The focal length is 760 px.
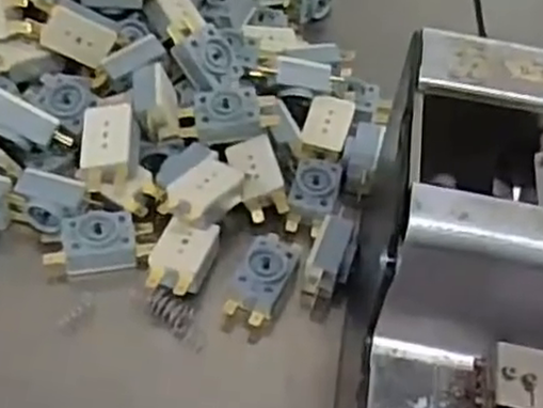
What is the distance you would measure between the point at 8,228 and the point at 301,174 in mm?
169

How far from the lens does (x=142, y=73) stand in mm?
443

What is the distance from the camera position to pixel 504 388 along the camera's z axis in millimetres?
268

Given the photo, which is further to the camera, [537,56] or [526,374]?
[537,56]

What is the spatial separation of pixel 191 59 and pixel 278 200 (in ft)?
0.327

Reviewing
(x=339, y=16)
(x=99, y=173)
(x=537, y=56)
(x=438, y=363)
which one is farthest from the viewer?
(x=339, y=16)

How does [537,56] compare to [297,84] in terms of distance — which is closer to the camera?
[537,56]

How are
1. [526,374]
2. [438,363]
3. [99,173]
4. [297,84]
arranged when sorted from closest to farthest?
[526,374] → [438,363] → [99,173] → [297,84]

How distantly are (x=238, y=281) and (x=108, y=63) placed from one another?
6.31 inches

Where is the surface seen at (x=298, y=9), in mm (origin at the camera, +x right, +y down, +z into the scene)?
(20, -143, 559)

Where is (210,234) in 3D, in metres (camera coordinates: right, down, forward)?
(-0.033, 0.016, 0.411)

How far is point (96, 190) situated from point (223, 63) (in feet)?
0.361

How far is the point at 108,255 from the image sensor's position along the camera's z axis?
40.4 cm

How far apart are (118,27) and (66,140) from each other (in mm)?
84

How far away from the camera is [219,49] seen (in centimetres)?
45.8

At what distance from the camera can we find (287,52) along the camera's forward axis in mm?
504

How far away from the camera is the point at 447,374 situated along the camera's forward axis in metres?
0.295

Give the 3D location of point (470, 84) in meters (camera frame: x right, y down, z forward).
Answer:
(0.082, -0.049, 0.313)

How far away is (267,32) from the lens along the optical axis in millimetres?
519

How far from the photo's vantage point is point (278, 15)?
1.786ft

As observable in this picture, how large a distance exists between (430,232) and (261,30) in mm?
294

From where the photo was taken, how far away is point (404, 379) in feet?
0.963

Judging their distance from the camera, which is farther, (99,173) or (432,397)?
(99,173)
